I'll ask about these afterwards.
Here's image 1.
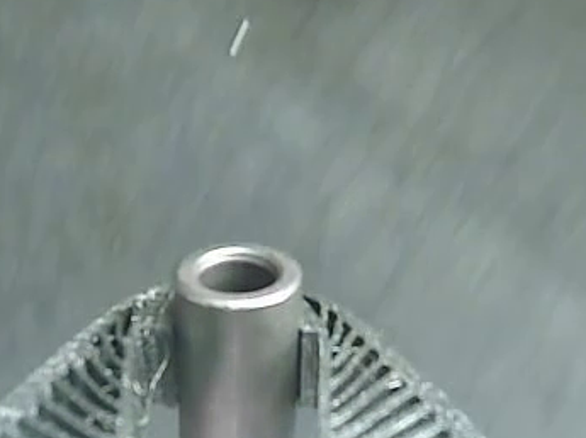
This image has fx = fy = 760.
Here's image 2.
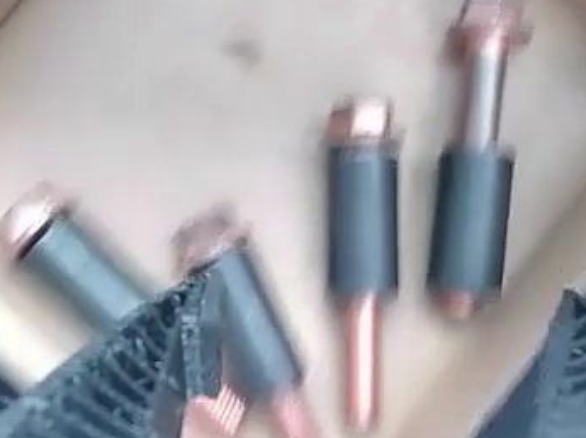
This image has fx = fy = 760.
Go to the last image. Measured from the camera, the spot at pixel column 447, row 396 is 0.19 m away.
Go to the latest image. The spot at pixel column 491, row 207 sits 0.19 m from the camera.
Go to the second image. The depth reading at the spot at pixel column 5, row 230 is 0.19 m.
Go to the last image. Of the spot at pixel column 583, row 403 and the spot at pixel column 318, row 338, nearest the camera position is the spot at pixel column 583, row 403.
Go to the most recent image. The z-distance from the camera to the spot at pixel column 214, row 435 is 0.19 m.
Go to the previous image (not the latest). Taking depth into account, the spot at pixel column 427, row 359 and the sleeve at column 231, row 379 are 0.09 m apart.
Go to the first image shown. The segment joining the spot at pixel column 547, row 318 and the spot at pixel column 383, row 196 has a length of 0.06 m.
